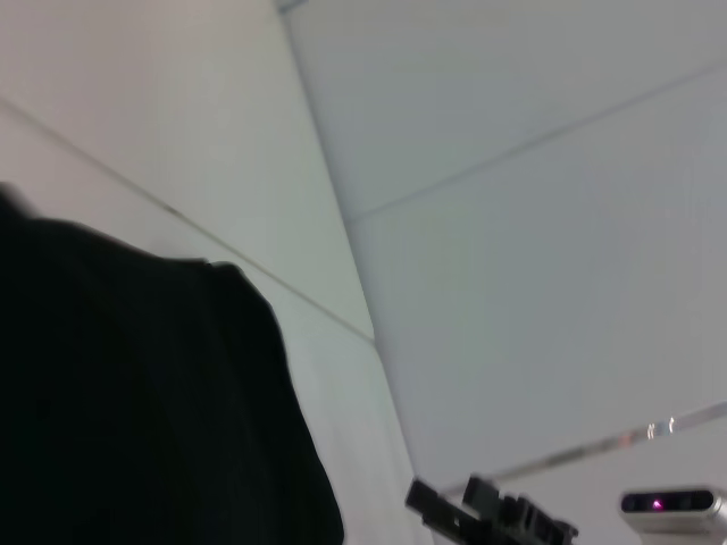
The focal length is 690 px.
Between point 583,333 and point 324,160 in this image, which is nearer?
point 583,333

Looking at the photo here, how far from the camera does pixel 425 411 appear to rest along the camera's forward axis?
0.874 m

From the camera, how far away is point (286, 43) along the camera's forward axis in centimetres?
106.6

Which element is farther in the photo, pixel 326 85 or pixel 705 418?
pixel 326 85

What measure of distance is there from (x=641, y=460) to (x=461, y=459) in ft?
0.660

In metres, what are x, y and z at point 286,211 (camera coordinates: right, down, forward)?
(-0.074, -0.070, 0.743)

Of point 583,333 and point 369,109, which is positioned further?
point 369,109

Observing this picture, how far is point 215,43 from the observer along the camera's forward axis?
72.7cm

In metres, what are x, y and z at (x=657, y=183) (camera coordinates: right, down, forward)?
(0.365, -0.114, 0.845)

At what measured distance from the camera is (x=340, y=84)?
103.7 cm

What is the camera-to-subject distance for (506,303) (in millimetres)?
871

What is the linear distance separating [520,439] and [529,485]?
0.052 metres

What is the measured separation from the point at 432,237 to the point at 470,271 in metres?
0.072

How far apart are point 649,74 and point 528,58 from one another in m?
0.154

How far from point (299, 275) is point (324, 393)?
0.128 m

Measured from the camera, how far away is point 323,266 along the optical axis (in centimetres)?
80.0

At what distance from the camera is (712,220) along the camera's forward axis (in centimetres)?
81.6

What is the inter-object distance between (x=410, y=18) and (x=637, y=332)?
0.549 meters

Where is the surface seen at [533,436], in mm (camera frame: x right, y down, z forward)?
(210, 189, 823)

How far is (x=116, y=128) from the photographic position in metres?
0.453

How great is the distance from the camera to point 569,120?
2.951 feet
